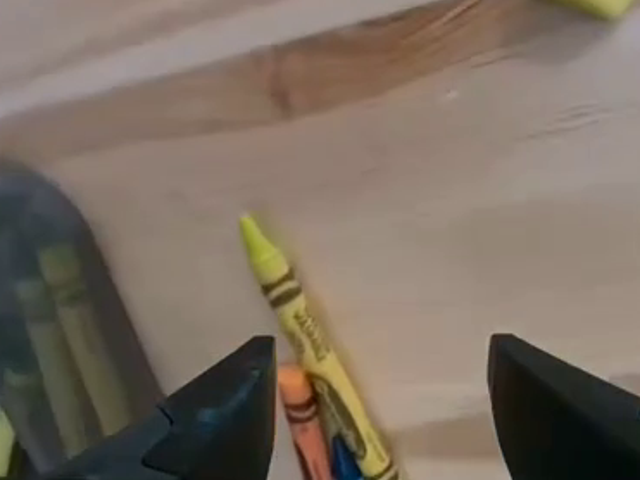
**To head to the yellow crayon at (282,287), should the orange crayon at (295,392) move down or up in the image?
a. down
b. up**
b

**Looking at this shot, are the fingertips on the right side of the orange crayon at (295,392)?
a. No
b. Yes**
b

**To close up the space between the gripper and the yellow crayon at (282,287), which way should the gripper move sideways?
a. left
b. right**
a

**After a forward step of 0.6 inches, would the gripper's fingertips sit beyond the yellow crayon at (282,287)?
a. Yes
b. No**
b

